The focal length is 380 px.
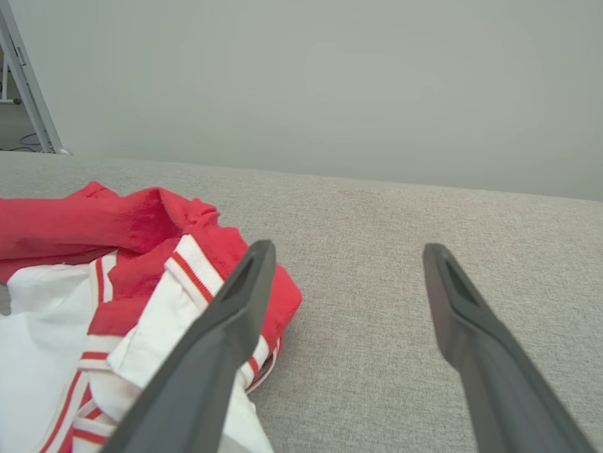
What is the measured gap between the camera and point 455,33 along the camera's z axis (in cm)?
49.7

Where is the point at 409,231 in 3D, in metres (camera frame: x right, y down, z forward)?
(0.101, 0.005, 0.340)

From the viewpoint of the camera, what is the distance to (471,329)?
74mm

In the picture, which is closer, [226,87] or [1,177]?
[1,177]

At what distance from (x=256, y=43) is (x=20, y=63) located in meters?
0.507

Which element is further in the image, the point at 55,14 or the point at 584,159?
the point at 55,14

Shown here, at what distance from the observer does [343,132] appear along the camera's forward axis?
63.1 centimetres

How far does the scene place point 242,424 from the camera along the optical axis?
14.9 cm

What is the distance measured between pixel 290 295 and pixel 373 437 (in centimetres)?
8.5

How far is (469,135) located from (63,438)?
59.2 centimetres

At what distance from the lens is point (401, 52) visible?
53.4cm

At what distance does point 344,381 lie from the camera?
0.704 feet

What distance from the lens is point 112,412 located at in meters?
0.167

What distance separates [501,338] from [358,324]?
0.598 feet

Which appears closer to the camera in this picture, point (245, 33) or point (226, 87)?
point (245, 33)

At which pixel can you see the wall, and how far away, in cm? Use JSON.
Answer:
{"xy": [344, 60], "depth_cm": 56.7}

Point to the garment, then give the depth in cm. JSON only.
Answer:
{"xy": [39, 228], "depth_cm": 26.4}

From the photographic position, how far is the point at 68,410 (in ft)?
0.655

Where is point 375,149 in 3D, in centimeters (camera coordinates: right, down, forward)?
(12.7, -13.2, 63.1)
